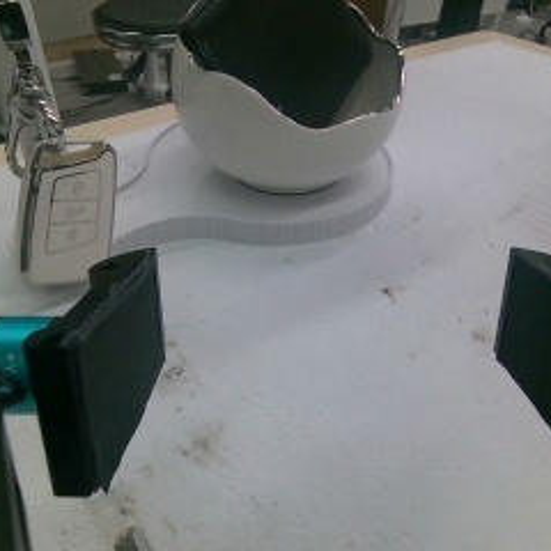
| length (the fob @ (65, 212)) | 6.9cm |
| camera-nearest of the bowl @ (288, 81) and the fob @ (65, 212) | The fob |
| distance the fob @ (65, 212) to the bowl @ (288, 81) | 13.8cm |
